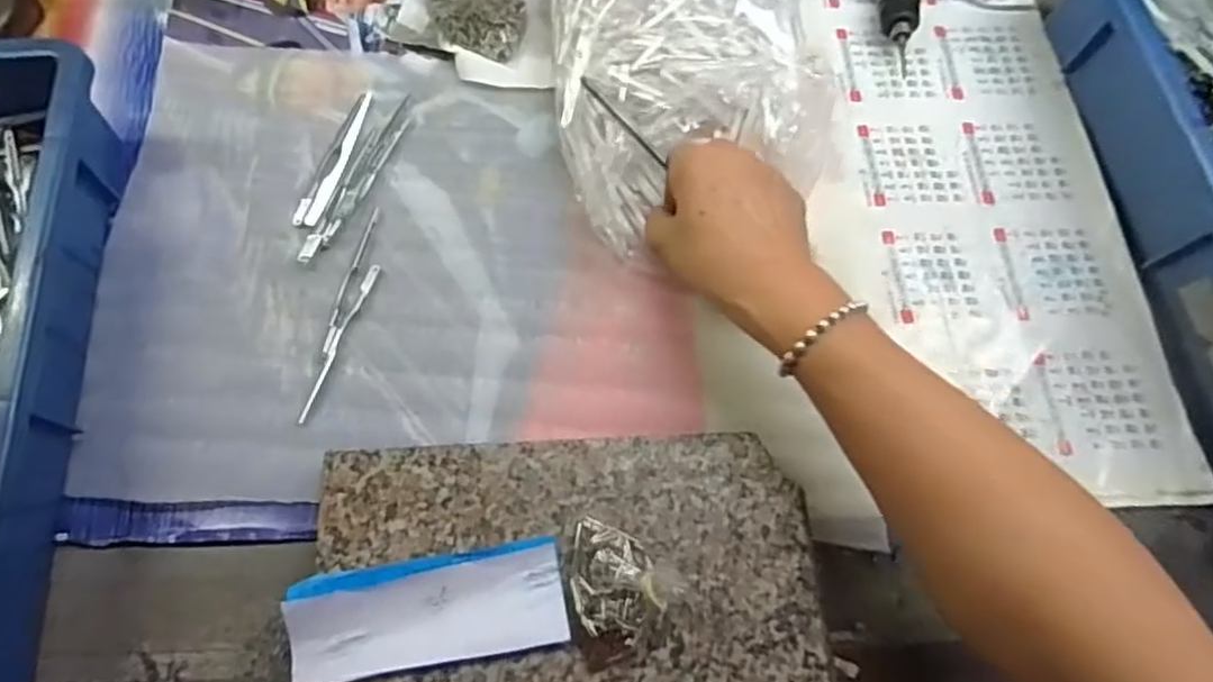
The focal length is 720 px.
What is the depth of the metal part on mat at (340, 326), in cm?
43.0
